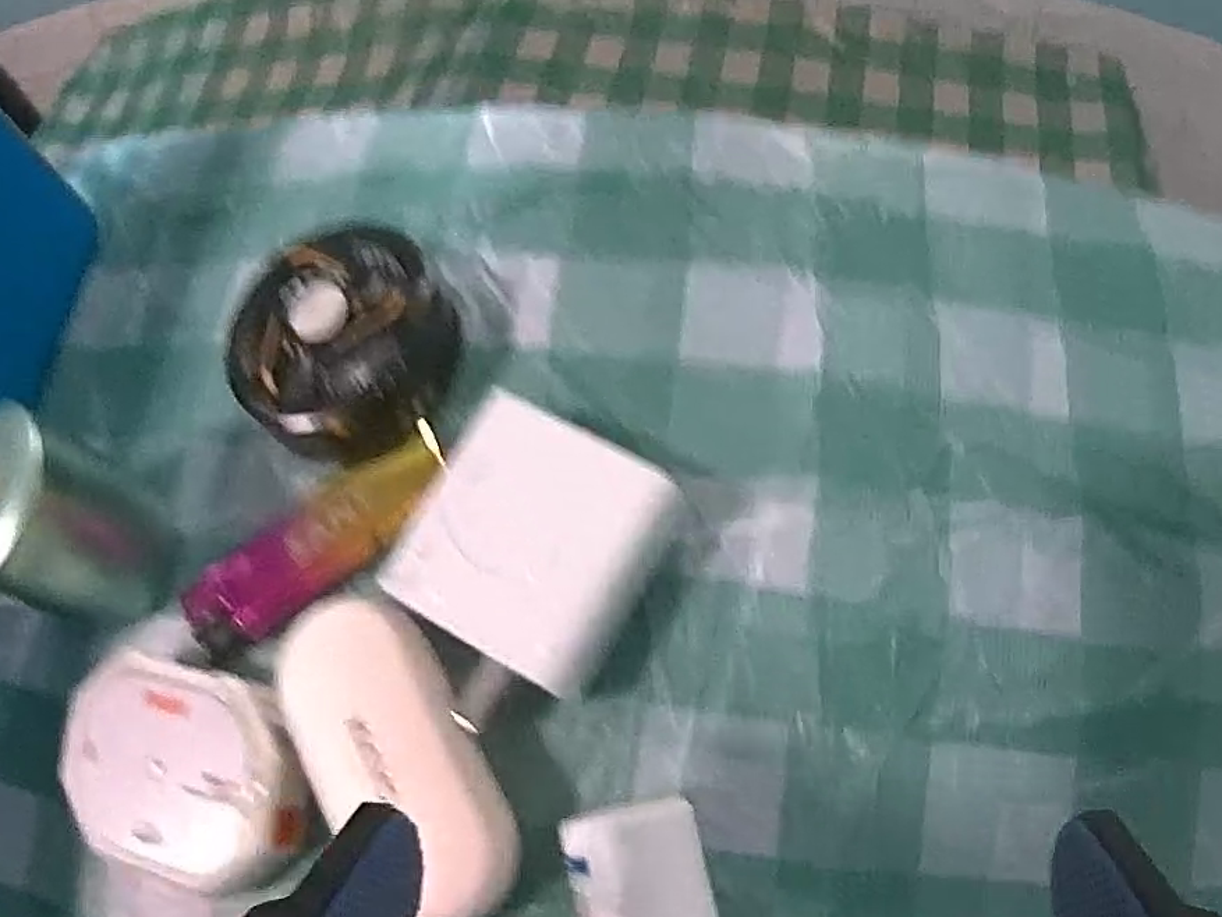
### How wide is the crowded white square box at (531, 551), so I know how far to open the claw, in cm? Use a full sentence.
The crowded white square box at (531, 551) is roughly 4.9cm across.

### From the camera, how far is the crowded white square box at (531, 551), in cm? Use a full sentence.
The camera is separated from the crowded white square box at (531, 551) by 17.0cm.

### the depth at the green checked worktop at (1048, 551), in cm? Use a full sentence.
Looking through the camera, the green checked worktop at (1048, 551) is about 19.7cm away.

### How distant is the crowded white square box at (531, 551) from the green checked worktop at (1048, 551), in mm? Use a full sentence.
The direct distance between the green checked worktop at (1048, 551) and the crowded white square box at (531, 551) works out to 119mm.

